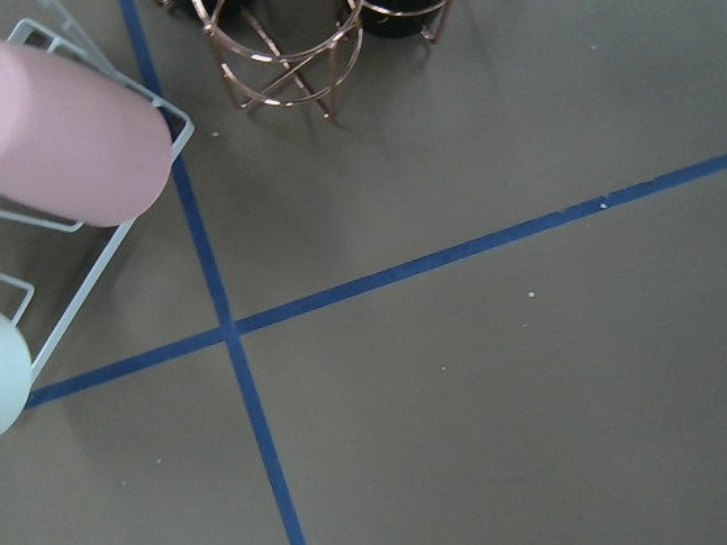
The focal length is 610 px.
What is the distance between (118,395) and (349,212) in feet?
0.628

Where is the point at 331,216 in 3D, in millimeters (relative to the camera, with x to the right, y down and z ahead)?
(-21, -37, 404)

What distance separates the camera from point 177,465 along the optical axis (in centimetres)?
38.4

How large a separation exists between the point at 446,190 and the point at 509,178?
4.3 centimetres

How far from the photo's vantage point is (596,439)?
15.87 inches

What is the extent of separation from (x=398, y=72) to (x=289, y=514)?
0.300 meters

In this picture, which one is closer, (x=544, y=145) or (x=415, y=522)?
(x=415, y=522)

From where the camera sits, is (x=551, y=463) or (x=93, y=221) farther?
(x=551, y=463)

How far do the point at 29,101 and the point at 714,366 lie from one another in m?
0.429

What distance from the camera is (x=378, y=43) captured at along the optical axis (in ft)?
1.363

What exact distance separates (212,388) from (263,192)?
0.133m

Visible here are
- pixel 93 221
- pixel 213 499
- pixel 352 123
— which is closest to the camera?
pixel 93 221

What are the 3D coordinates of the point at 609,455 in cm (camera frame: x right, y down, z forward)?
(16.2, 12.0, 40.3)

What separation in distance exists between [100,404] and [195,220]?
5.26 inches

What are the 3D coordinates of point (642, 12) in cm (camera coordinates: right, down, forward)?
(19.3, -18.0, 42.9)

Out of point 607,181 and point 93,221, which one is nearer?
point 93,221

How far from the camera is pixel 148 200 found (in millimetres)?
329

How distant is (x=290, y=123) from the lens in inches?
16.03

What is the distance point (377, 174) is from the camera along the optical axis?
16.06 inches

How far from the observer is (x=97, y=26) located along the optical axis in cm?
40.4

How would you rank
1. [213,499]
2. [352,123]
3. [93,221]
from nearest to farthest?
[93,221], [213,499], [352,123]

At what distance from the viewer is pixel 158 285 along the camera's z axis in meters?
0.393

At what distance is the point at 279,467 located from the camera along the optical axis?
1.273ft
